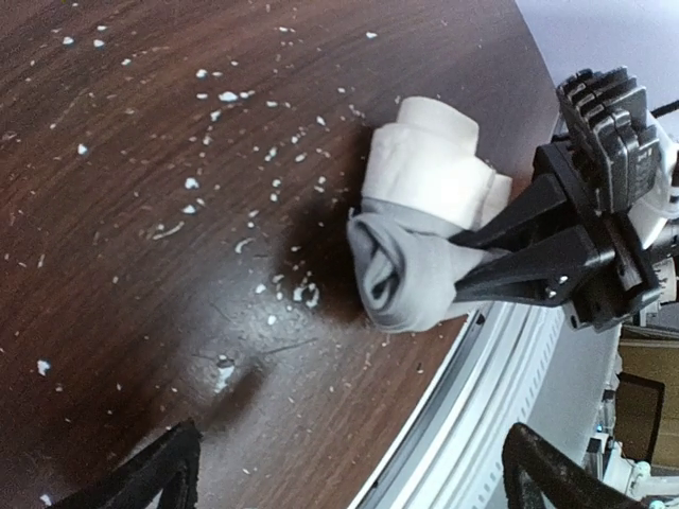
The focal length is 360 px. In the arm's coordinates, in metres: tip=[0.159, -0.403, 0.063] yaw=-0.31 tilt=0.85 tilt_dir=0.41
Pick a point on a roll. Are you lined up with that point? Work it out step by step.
Roll: at (408, 265)
Going straight down, the gripper lands at: (268, 403)
Offset right in the image ≈ 0.040 m
Offset up in the image ≈ 0.056 m
Image right, in the arm's axes = (cos(yaw), sin(yaw)) = (cos(-0.31), sin(-0.31)) = (0.952, -0.305)
Image up, in the arm's axes = (-sin(yaw), cos(yaw)) = (0.305, 0.952)
Move = offset right × image right + offset up × image up = 0.040 × (0.952, -0.305) + 0.056 × (0.305, 0.952) = (0.055, 0.041) m
Goal = tip + move = (0.159, -0.403) + (0.055, 0.041) = (0.214, -0.362) m
Distance to move = √(0.055² + 0.041²) = 0.069 m
Lined up (within 0.02 m)? 0.069 ≥ 0.02, so no
